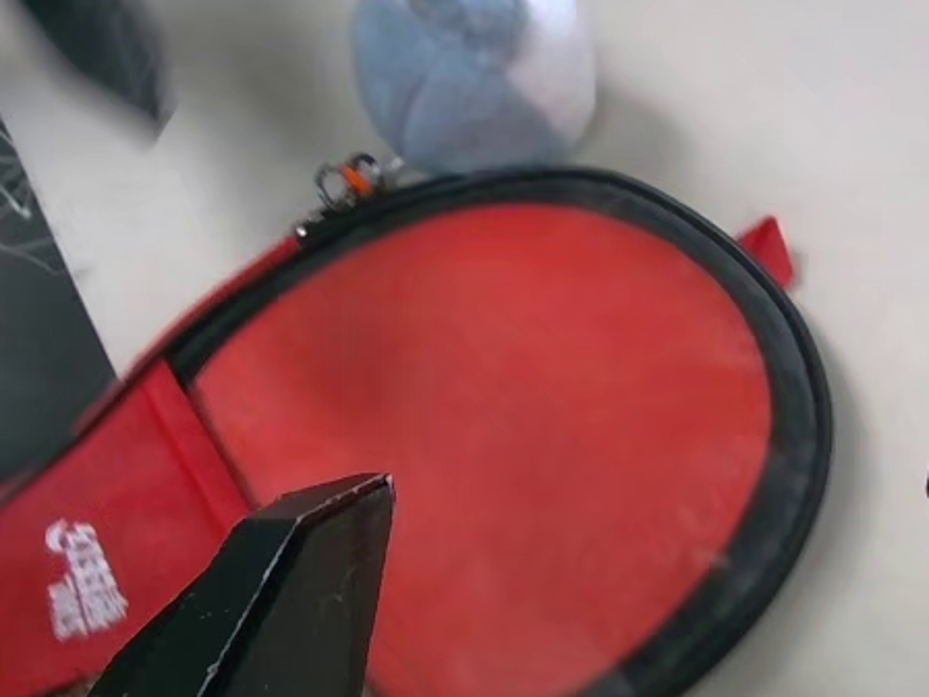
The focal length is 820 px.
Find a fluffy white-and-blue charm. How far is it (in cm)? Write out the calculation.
Position in the image: (473, 44)
Edges: (354, 64), (589, 37)
Size in the image = √((589 − 354)² + (64 − 37)²) = 237 px
Actual size ≈ 7.4 cm
Distance = focal length × actual size / size in the image = 820 × 7.4 / 237 = 25.6 cm
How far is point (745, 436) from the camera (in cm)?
21.9
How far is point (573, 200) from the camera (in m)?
0.262
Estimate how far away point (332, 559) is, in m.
0.081
